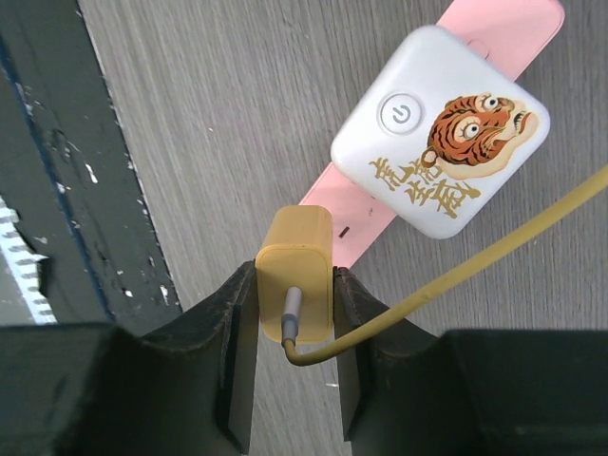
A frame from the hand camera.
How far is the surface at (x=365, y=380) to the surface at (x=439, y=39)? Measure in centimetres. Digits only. 10.1
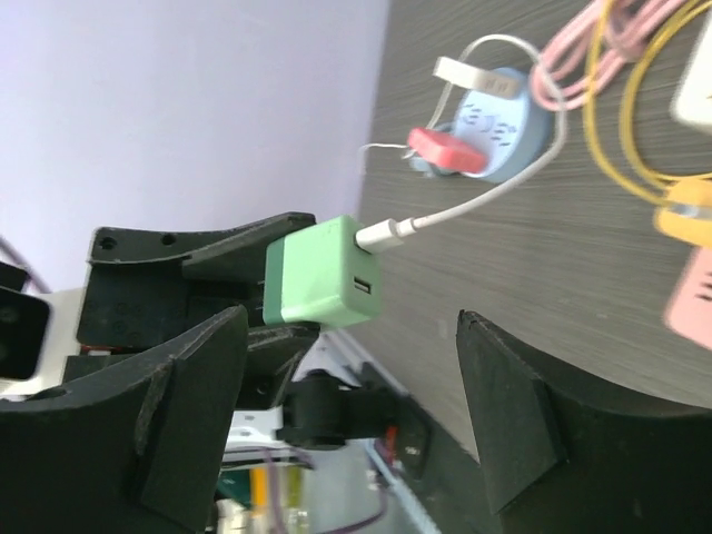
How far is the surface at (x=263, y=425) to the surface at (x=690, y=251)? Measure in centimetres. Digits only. 43.6
